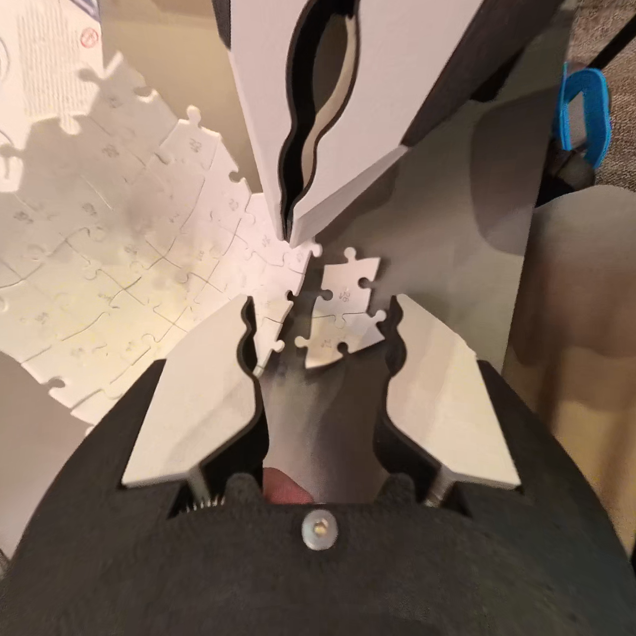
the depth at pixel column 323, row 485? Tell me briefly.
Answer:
Somewhere near 150 millimeters.
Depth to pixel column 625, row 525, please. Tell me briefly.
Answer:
Approximately 118 millimeters.
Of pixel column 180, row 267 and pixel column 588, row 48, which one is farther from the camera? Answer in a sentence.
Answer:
Pixel column 588, row 48 is more distant.
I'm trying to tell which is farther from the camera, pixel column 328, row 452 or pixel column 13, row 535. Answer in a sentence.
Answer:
Pixel column 13, row 535 sits farther back.
